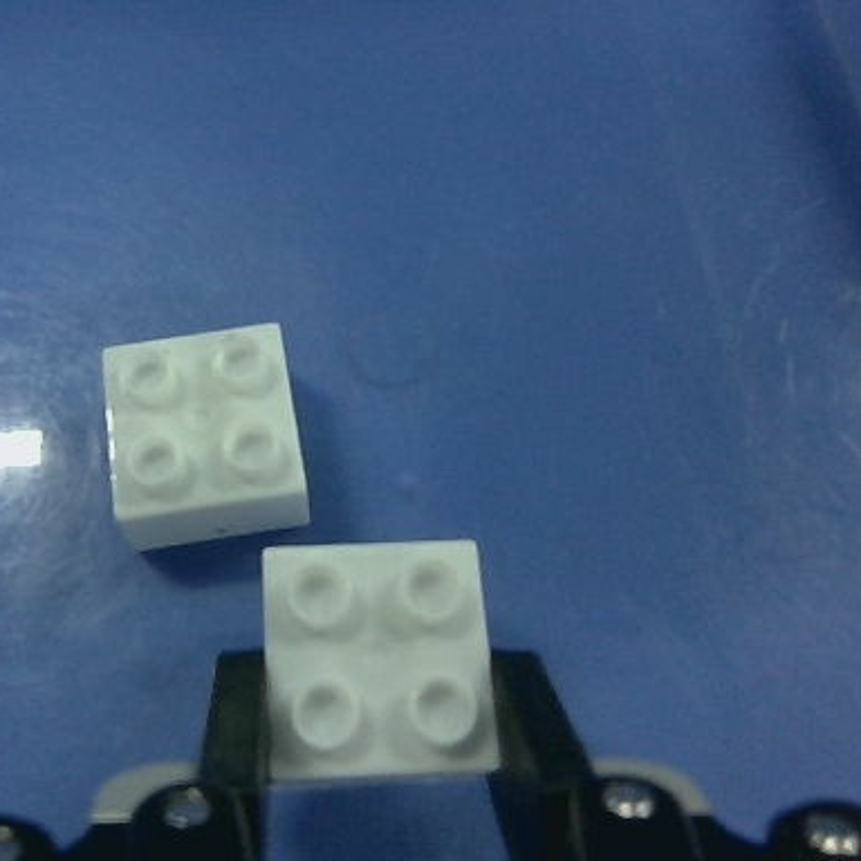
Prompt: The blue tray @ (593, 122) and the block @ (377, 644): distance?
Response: About 0.131 metres apart.

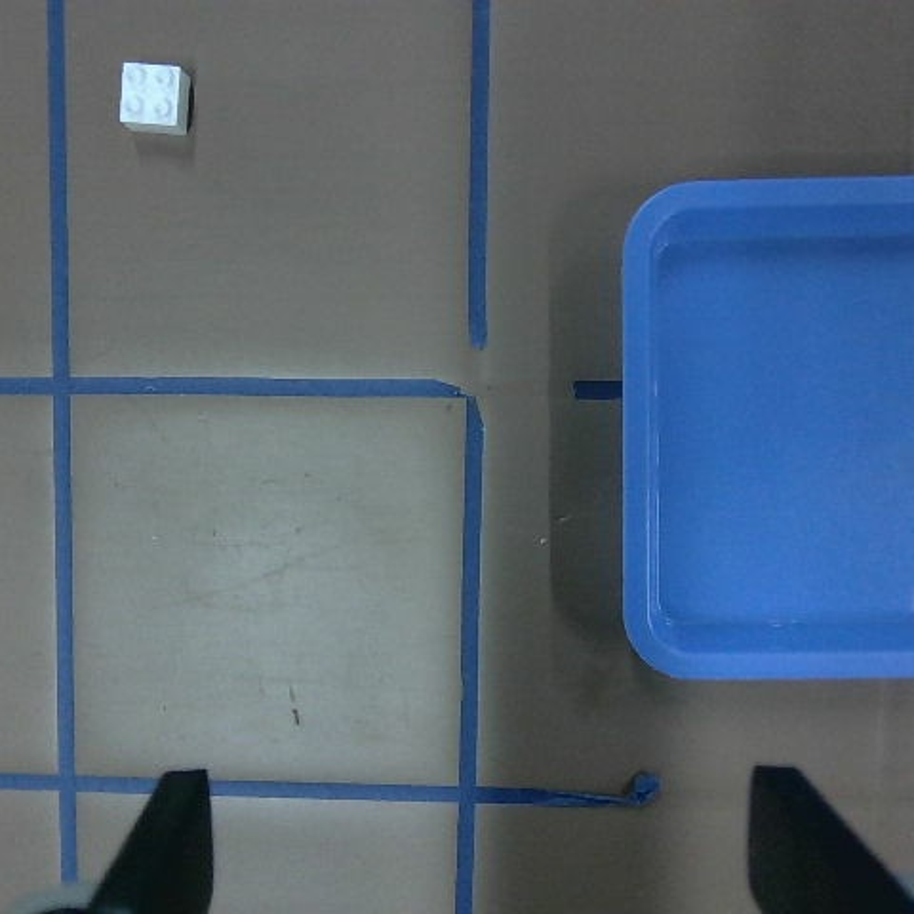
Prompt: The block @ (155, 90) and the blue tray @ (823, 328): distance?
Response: About 0.391 metres apart.

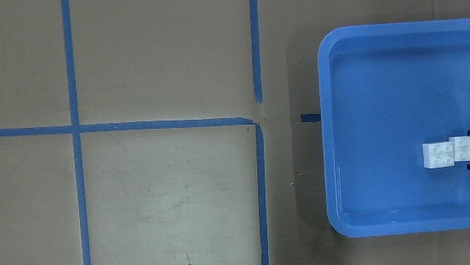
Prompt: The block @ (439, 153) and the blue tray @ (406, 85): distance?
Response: About 0.100 metres apart.

